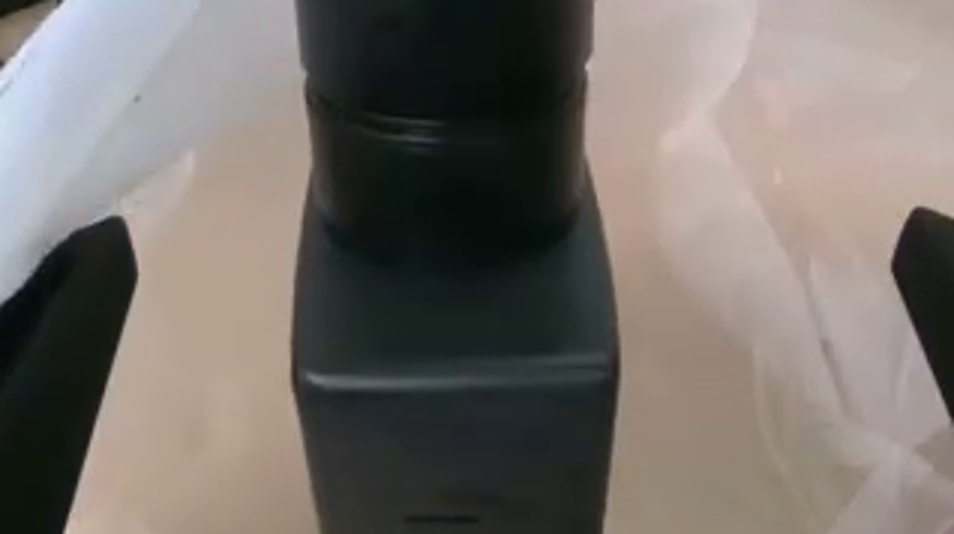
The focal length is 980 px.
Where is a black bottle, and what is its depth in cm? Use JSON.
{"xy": [457, 331], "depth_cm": 9.6}
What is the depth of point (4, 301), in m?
0.099
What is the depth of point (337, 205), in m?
0.104
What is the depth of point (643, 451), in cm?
21.0
